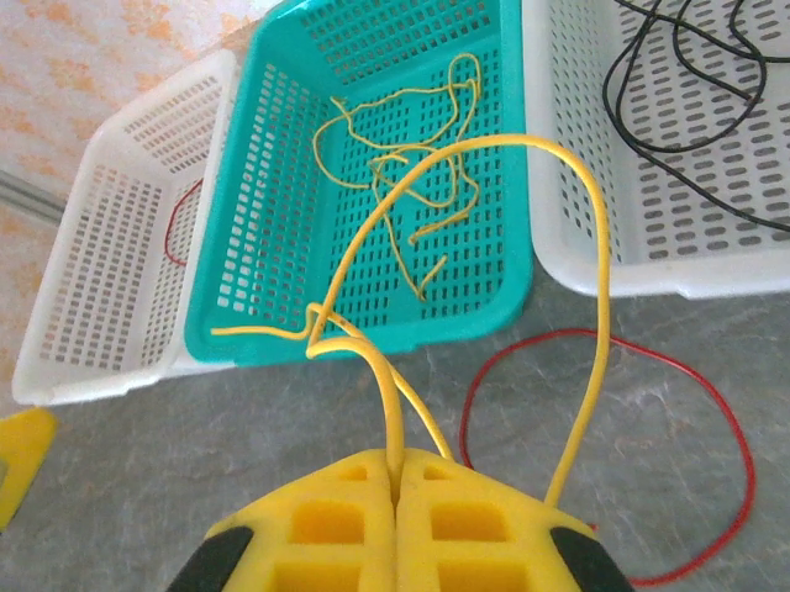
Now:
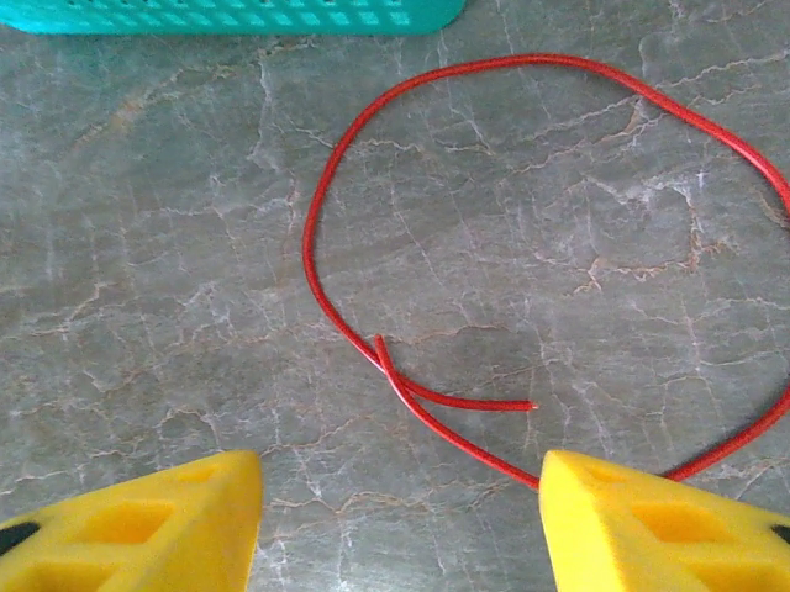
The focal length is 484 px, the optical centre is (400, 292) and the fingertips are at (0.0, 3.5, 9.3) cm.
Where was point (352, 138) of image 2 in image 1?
[477, 384]
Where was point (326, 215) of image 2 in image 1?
[470, 426]
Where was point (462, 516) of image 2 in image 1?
out of view
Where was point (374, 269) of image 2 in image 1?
[499, 454]
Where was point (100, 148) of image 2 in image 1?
[351, 401]
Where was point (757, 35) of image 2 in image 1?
[679, 305]
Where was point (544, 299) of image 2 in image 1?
[593, 463]
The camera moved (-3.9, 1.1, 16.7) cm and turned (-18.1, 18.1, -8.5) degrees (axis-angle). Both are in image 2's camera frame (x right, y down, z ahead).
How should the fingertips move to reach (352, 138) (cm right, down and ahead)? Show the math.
Match in image 1: (477, 384)
Lens distortion: small
Corrected for the turn = (477, 384) rotated by (18.1, -18.1, 8.5) degrees = (319, 228)
Parallax in y = 228 - 138 = 90 px
Pixels from centre = 228 - 292 = -64 px
Depth = (focal length * move down - pixels from centre * move ahead) / parallax = (484 * 1.1 - (-64) * 16.7) / 90 = (532.4 - (-1068.8)) / 90 = 1601.2 / 90 = 17.8 cm
Right of the camera = (x - centre x) * depth / focal length = (352 - 400) * 17.8 / 484 = -1.8 cm
Down from the camera = (y - centre y) * depth / focal length = (138 - 292) * 17.8 / 484 = -5.7 cm
From the fingertips = (right, down, depth) - fingertips = (-1.8, -5.7, 17.8) - (0.0, 3.5, 9.3) = (-1.8, -9.2, 8.5) cm
Would the fingertips close on that exact spot? no
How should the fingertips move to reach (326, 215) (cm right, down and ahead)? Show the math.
Match in image 1: (470, 426)
Lens distortion: small
Corrected for the turn = (470, 426) rotated by (18.1, -18.1, 8.5) degrees = (306, 267)
Parallax in y = 267 - 215 = 52 px
Pixels from centre = 267 - 292 = -25 px
Depth = (focal length * move down - pixels from centre * move ahead) / parallax = (484 * 1.1 - (-25) * 16.7) / 52 = (532.4 - (-417.5)) / 52 = 949.9 / 52 = 18.3 cm
Right of the camera = (x - centre x) * depth / focal length = (326 - 400) * 18.3 / 484 = -2.8 cm
Down from the camera = (y - centre y) * depth / focal length = (215 - 292) * 18.3 / 484 = -2.9 cm
From the fingertips = (right, down, depth) - fingertips = (-2.8, -2.9, 18.3) - (0.0, 3.5, 9.3) = (-2.8, -6.4, 9.0) cm
Would the fingertips close on that exact spot? no
